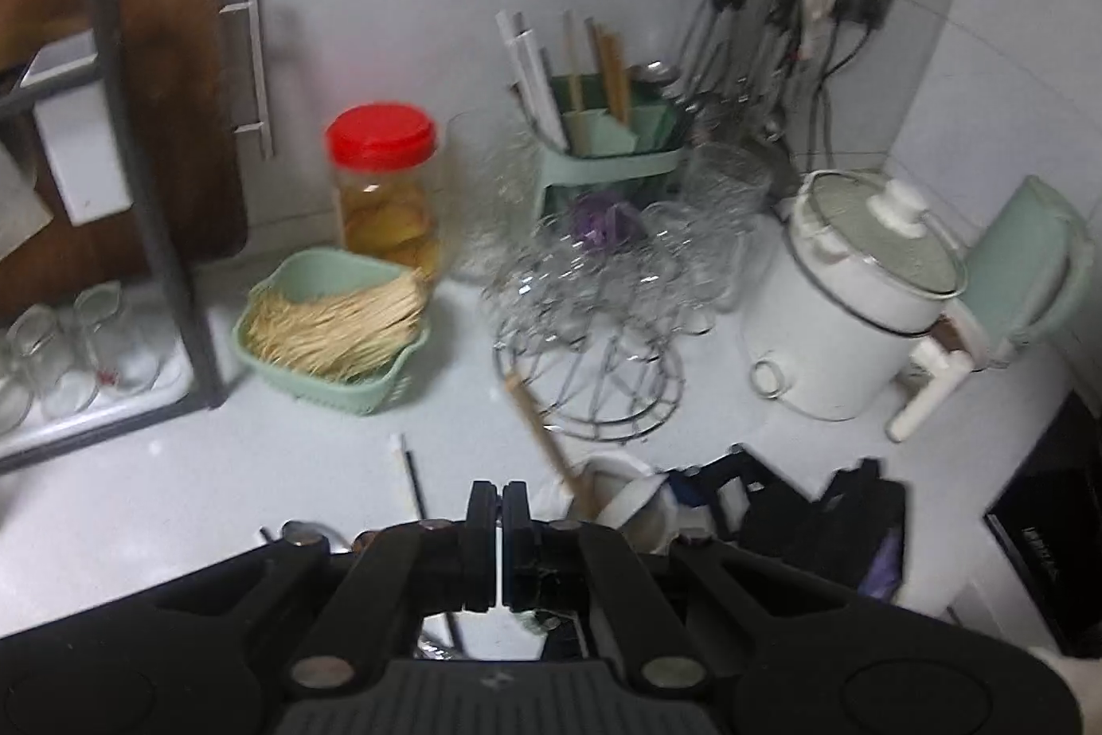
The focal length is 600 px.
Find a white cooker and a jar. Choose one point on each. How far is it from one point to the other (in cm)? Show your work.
White cooker: at (857, 286), depth ≈ 41.3 cm
Jar: at (379, 146), depth ≈ 44.4 cm
Offset in the image plane ≈ 39.4 cm
Depth offset = 44.4 - 41.3 = 3.1 cm
Distance = √(offset in the image plane² + depth offset²) = √(39.4² + 3.1²) = 39.5 cm
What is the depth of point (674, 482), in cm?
31.8
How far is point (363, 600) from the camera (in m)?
0.077
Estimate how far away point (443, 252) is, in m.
0.573
